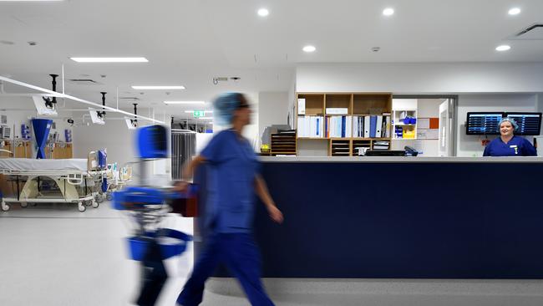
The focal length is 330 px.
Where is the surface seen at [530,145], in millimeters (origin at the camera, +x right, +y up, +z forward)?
(2971, 81, 3738)

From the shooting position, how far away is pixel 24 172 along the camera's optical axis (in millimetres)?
6535

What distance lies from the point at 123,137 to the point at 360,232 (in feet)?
43.6

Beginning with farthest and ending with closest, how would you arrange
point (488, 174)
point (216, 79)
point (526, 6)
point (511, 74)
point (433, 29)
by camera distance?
point (216, 79), point (511, 74), point (433, 29), point (526, 6), point (488, 174)

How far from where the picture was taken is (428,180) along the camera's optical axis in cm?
262

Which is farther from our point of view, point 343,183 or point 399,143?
point 399,143

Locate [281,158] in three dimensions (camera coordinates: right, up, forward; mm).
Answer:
(83, -43, 2584)

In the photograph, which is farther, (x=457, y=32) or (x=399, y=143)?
(x=399, y=143)

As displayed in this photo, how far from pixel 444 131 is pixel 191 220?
556 centimetres

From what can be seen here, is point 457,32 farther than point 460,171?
Yes

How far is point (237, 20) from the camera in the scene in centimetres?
416

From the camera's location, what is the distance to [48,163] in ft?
21.8

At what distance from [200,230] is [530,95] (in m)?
6.84

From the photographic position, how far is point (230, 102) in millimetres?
1855

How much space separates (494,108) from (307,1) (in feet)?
15.9

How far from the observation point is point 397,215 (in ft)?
8.61

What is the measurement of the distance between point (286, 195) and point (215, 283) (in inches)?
35.7

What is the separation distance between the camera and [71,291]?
2.72 meters

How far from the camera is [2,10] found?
414 centimetres

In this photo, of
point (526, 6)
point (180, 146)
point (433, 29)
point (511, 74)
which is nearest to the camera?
point (526, 6)

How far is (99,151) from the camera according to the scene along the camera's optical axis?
7176 mm

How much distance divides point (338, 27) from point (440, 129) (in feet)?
14.3

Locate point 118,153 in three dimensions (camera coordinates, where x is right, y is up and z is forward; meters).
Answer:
(-6.51, -0.02, 13.86)
